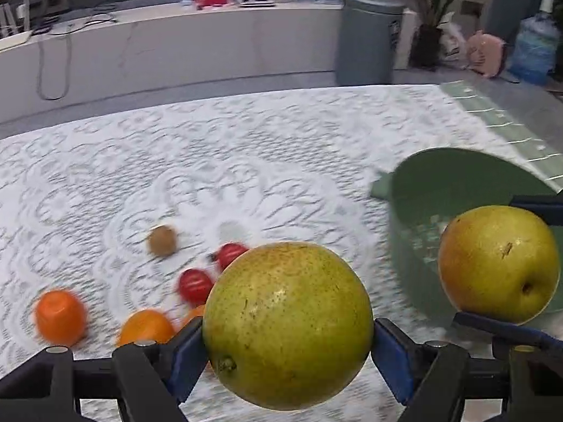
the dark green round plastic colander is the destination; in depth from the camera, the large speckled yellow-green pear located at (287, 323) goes farther
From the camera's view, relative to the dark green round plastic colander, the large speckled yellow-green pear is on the left.
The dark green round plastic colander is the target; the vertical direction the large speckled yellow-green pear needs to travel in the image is up.
